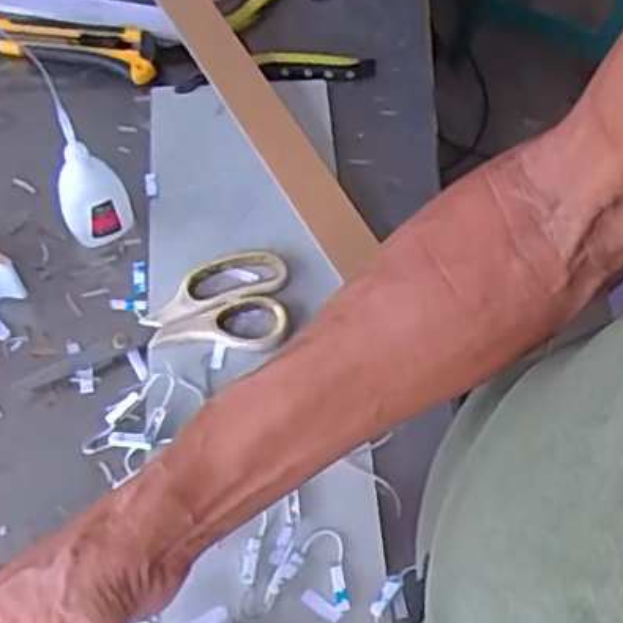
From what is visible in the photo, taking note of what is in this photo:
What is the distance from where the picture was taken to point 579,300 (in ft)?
1.322

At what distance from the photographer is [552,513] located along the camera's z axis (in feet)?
0.962

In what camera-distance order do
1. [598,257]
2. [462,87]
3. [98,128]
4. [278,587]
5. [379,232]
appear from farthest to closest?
[462,87], [98,128], [379,232], [278,587], [598,257]

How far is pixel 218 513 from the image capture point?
0.391 metres

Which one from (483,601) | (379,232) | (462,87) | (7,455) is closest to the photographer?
(483,601)

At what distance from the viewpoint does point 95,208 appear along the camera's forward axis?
0.611m

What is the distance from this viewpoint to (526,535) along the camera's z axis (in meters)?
0.298

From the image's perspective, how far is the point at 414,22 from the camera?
2.511 ft

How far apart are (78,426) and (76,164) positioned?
0.555 ft

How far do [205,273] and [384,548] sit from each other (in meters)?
0.223

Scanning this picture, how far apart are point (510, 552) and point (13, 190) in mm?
490

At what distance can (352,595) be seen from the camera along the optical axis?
0.489 meters

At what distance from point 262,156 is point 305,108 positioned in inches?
2.67

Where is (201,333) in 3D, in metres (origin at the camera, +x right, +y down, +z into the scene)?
(-0.072, 0.015, 0.582)

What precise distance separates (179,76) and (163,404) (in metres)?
0.296

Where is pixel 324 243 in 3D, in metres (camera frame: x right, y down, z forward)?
(0.009, -0.046, 0.611)

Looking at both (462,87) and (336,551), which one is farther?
(462,87)

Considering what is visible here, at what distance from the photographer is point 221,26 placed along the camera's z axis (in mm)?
733

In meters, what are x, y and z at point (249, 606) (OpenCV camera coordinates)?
(-0.035, 0.169, 0.493)

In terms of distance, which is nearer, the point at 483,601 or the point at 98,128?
the point at 483,601

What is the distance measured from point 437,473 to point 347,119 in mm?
352

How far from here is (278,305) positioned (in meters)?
0.588

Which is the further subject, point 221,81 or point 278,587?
point 221,81
